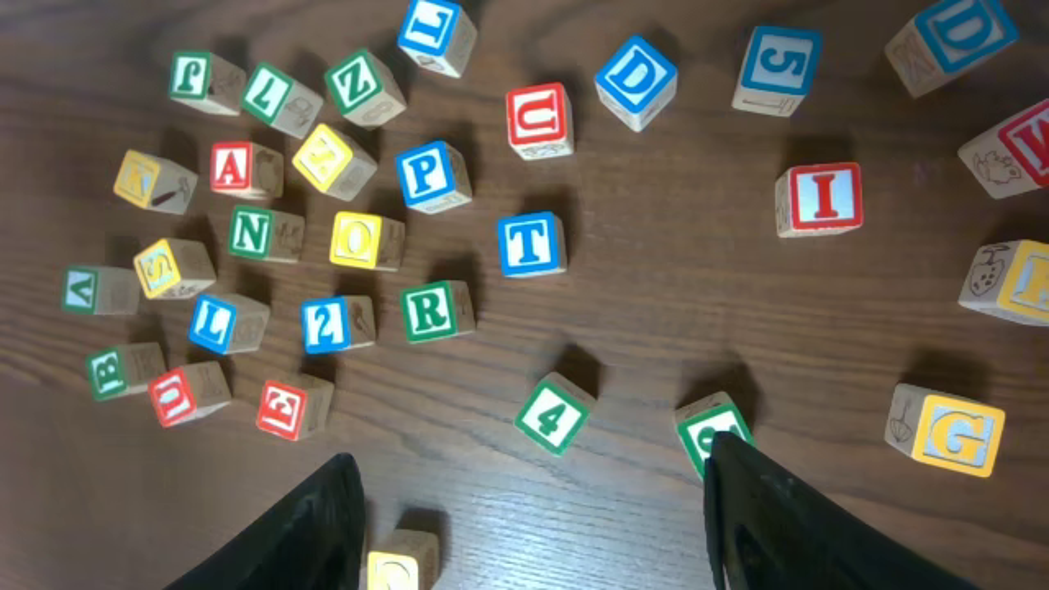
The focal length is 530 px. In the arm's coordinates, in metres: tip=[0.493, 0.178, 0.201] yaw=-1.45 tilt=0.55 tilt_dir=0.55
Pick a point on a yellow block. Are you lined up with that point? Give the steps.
Yellow block: at (959, 425)
Spot straight below the gripper: (611, 379)
Gap right in the image ~ 0.151 m
Gap up in the image ~ -0.012 m
Image right, in the arm's axes = (cos(yaw), sin(yaw)) = (cos(-1.45), sin(-1.45)) = (0.121, -0.993)
Image up, in the arm's axes = (-sin(yaw), cos(yaw)) = (0.993, 0.121)
Move = gap right * image right + gap up * image up = 0.151 * (0.121, -0.993) + (-0.012) * (0.993, 0.121) = (0.006, -0.151) m
Goal = tip + move = (0.493, 0.178) + (0.006, -0.151) = (0.499, 0.027) m
Distance to move = sqrt(0.006**2 + (-0.151)**2) = 0.151 m
Lined up (within 0.02 m)? 0.151 >= 0.02, so no
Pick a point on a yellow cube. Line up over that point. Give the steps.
Yellow cube: at (333, 163)
Spot straight below the gripper: (611, 379)
Gap right in the image ~ -0.155 m
Gap up in the image ~ 0.121 m
Image right, in the arm's axes = (cos(yaw), sin(yaw)) = (cos(-1.45), sin(-1.45)) = (0.121, -0.993)
Image up, in the arm's axes = (-sin(yaw), cos(yaw)) = (0.993, 0.121)
Move = gap right * image right + gap up * image up = -0.155 * (0.121, -0.993) + 0.121 * (0.993, 0.121) = (0.101, 0.169) m
Goal = tip + move = (0.493, 0.178) + (0.101, 0.169) = (0.594, 0.347) m
Distance to move = sqrt(0.101**2 + 0.169**2) = 0.197 m
Lined up already (within 0.02 m)? 0.197 >= 0.02, so no
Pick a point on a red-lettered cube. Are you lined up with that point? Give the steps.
Red-lettered cube: at (817, 189)
Spot straight below the gripper: (611, 379)
Gap right in the image ~ 0.096 m
Gap up in the image ~ 0.092 m
Image right, in the arm's axes = (cos(yaw), sin(yaw)) = (cos(-1.45), sin(-1.45)) = (0.121, -0.993)
Image up, in the arm's axes = (-sin(yaw), cos(yaw)) = (0.993, 0.121)
Move = gap right * image right + gap up * image up = 0.096 * (0.121, -0.993) + 0.092 * (0.993, 0.121) = (0.103, -0.084) m
Goal = tip + move = (0.493, 0.178) + (0.103, -0.084) = (0.596, 0.094) m
Distance to move = sqrt(0.103**2 + (-0.084)**2) = 0.133 m
Lined up (within 0.02 m)? 0.133 >= 0.02, so no
